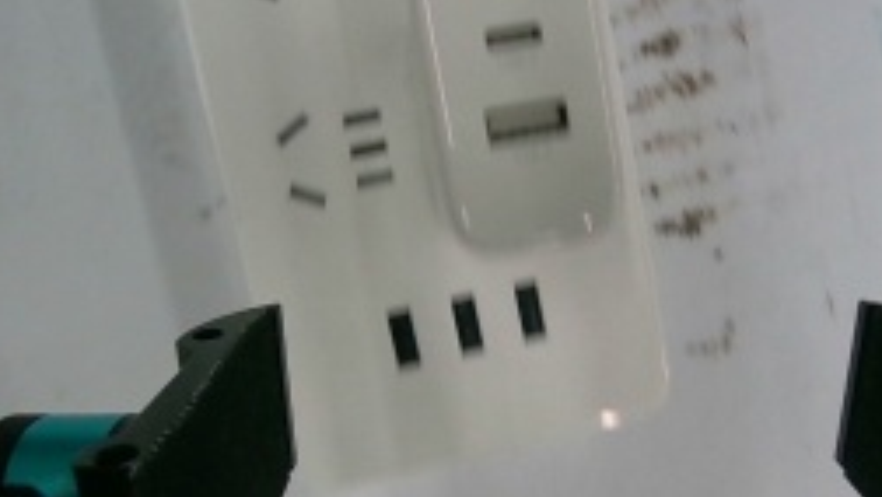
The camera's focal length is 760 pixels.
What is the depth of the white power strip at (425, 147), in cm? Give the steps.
True size ≈ 8.2 cm
Edge pixels: (228, 187), (620, 109)
Size in pixels = √((620 − 228)² + (187 − 109)²) = 400 px
Distance from the camera = focal length × true size ÷ size in pixels = 760 × 8.2 ÷ 400 = 15.6 cm
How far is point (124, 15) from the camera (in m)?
0.17
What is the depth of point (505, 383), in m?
0.16
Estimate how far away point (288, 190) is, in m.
0.15
